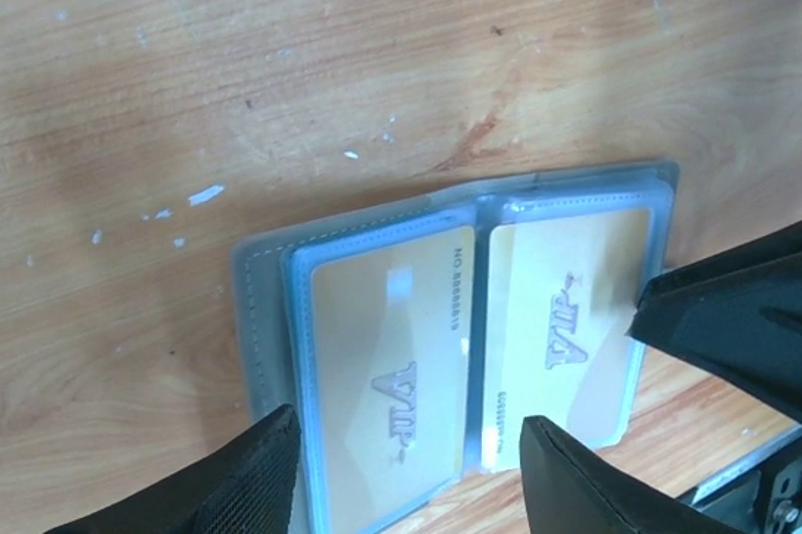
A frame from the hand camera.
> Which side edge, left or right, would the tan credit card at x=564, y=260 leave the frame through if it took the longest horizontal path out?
left
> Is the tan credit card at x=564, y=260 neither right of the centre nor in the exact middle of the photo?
no
